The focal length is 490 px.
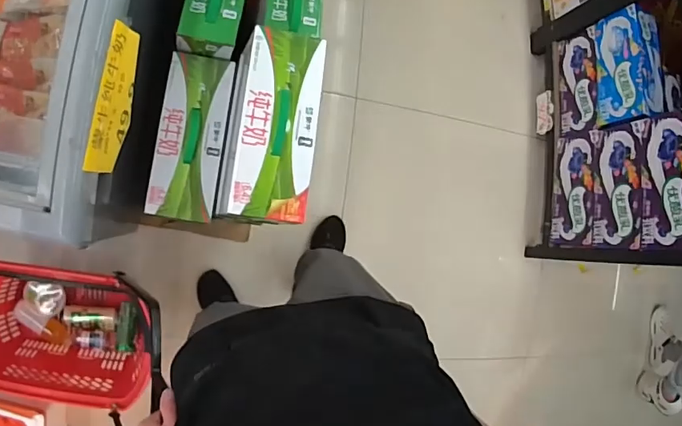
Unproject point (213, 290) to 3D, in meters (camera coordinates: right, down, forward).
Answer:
(-0.359, 0.228, 1.374)

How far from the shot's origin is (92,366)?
109.5 cm

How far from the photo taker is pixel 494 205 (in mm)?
1652

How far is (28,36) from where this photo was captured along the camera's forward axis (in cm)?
77.2

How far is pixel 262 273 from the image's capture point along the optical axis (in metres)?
1.390

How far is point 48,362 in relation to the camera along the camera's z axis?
1.043 meters

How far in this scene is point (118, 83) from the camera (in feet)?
2.038

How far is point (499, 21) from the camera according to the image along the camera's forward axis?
1.641 meters

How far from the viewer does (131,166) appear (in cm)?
101.3

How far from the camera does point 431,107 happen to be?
5.093ft

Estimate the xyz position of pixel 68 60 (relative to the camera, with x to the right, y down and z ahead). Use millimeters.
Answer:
(-351, -197, 549)
